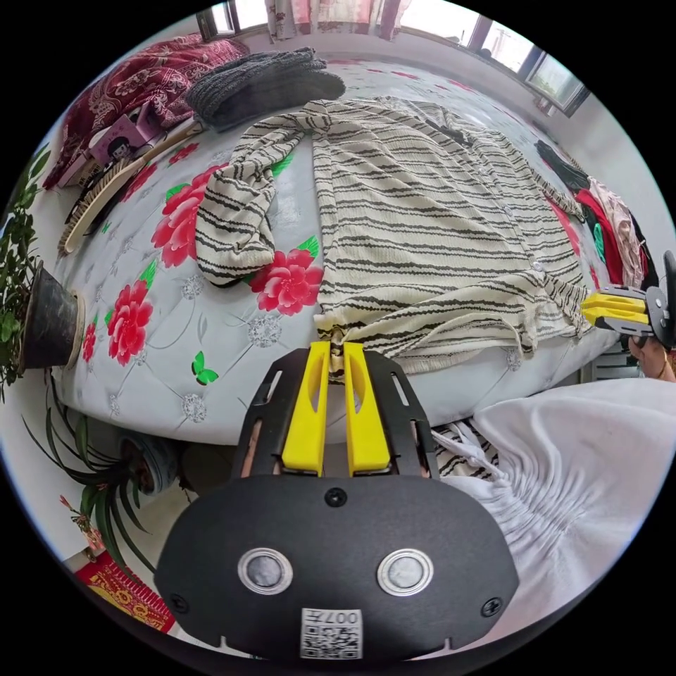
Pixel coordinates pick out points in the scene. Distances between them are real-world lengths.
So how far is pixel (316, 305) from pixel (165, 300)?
around 22.4 centimeters

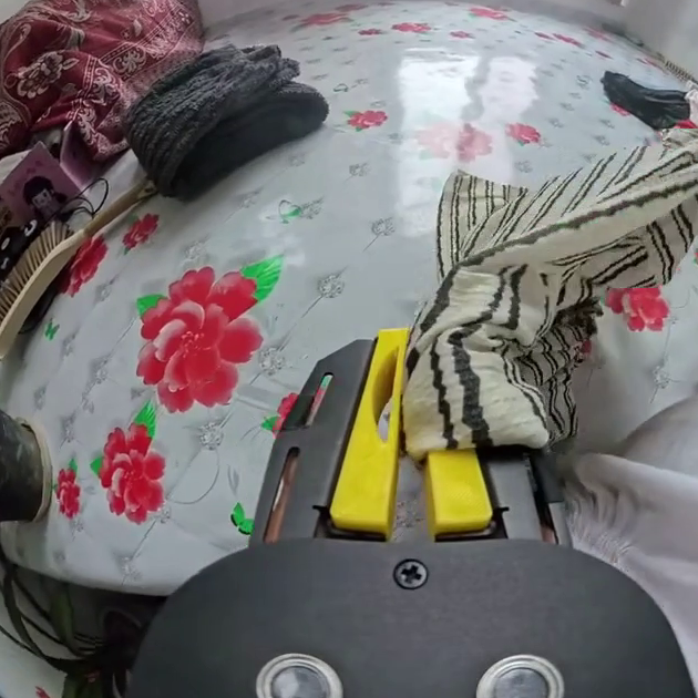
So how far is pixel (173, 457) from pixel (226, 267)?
around 28.6 centimeters

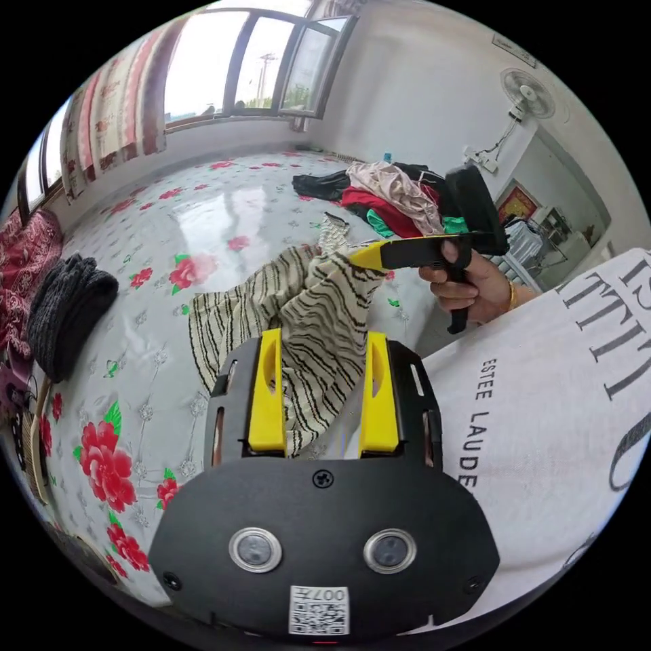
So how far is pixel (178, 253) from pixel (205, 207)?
around 36.0 centimeters

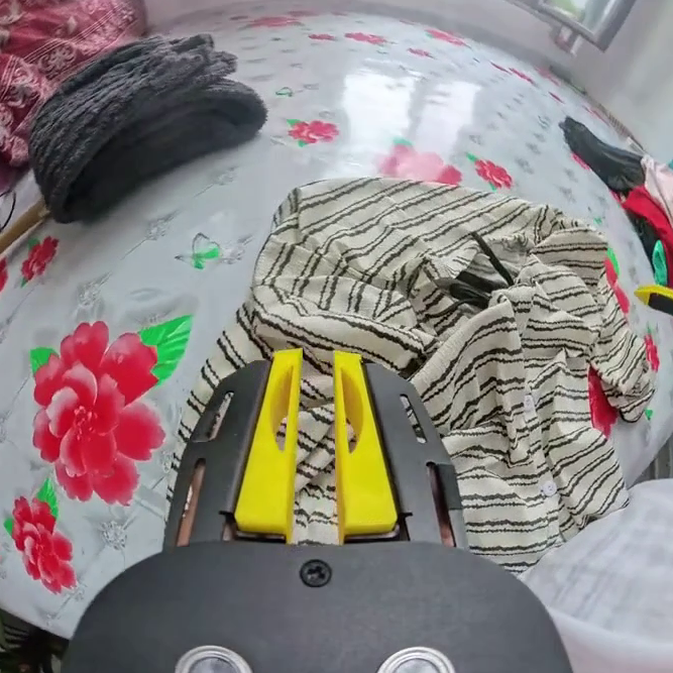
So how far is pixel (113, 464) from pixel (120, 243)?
around 29.6 centimeters

